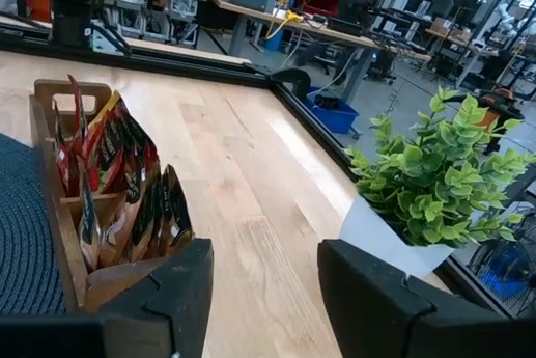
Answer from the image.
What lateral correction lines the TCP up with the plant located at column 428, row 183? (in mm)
right by 126 mm
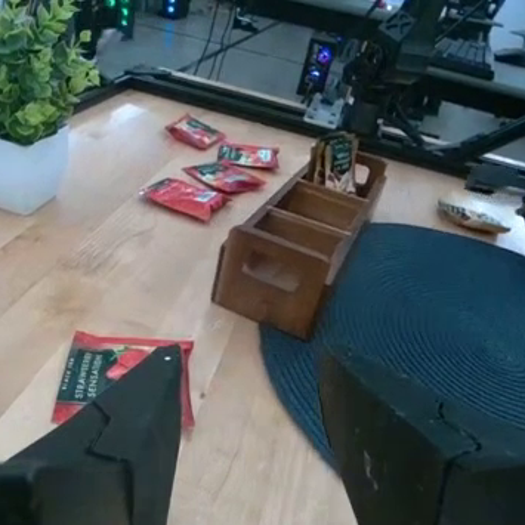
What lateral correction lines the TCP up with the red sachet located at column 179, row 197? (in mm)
left by 33 mm
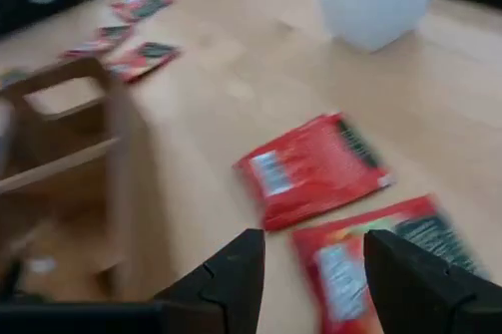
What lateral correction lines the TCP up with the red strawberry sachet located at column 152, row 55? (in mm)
left by 155 mm
